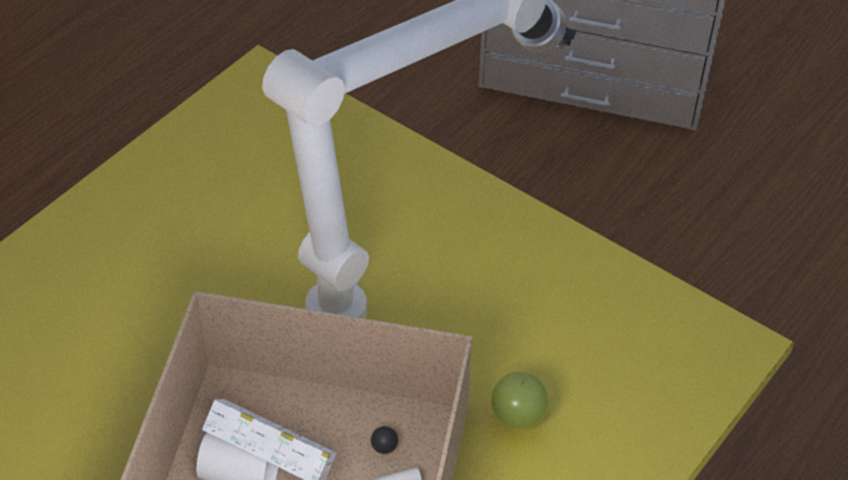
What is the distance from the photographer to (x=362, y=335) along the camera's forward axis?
203.5cm

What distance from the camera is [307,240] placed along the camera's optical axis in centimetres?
211.7

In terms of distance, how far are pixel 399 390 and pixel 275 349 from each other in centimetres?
19.1

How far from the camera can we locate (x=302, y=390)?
2.14m

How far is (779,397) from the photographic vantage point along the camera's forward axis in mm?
3068

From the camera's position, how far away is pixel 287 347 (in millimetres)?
2092

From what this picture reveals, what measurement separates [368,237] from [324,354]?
31.1cm

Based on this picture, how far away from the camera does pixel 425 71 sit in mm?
3734

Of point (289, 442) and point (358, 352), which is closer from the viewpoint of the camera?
point (289, 442)

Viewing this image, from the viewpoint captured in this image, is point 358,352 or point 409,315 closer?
point 358,352

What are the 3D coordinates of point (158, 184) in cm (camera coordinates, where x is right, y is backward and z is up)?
(-44.5, -241.4, 9.3)

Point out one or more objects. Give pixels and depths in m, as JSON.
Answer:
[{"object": "ball", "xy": [384, 440], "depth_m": 2.037}]

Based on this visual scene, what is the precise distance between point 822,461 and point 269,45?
1769 mm

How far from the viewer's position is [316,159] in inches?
75.38

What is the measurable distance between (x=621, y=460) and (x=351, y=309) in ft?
1.53

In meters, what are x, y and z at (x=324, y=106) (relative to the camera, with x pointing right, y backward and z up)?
(-0.126, -1.831, 0.170)

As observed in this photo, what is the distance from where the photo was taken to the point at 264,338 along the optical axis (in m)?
2.09

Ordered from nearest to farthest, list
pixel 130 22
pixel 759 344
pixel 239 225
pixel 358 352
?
pixel 358 352 < pixel 759 344 < pixel 239 225 < pixel 130 22
